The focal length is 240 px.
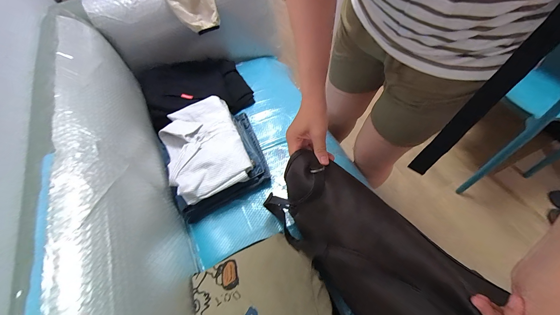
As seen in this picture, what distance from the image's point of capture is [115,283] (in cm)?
28.3

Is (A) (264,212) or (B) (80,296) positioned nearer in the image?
(B) (80,296)

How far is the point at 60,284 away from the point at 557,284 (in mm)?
502

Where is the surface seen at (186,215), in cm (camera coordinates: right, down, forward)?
(-22.9, 14.1, 57.2)

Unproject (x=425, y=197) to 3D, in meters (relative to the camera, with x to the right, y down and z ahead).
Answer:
(0.639, 0.177, 1.036)

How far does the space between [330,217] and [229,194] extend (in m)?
0.31

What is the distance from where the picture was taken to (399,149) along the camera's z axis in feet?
1.96

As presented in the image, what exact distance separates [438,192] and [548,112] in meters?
0.47

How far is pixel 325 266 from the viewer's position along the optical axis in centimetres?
40.6

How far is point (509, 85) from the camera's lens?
327mm

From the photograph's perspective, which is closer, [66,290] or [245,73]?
[66,290]

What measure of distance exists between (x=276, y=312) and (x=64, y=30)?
29.02 inches

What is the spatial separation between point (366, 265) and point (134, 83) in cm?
74.9

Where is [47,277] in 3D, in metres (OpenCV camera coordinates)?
(-0.254, 0.131, 0.256)

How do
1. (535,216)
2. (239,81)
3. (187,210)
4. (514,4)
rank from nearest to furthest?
1. (514,4)
2. (187,210)
3. (239,81)
4. (535,216)

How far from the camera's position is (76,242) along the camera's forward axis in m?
0.29

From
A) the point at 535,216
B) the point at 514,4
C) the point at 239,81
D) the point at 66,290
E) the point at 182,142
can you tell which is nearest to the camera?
the point at 66,290

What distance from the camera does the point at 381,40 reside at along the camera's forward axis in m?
0.45

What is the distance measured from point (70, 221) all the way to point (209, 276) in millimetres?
279

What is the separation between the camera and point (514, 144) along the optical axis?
750mm

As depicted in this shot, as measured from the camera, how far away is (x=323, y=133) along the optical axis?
0.39 m

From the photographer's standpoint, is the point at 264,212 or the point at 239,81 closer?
the point at 264,212

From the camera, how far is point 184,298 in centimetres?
44.8
